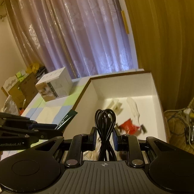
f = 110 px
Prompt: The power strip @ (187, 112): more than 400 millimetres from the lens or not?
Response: Yes.

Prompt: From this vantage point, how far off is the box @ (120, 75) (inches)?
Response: ~16 inches.

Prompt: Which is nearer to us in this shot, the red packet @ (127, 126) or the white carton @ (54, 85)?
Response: The red packet.

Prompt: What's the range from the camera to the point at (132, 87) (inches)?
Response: ~17 inches.

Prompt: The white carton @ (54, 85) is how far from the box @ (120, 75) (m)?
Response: ~0.37 metres.

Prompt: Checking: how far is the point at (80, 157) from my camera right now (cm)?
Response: ~6 centimetres.

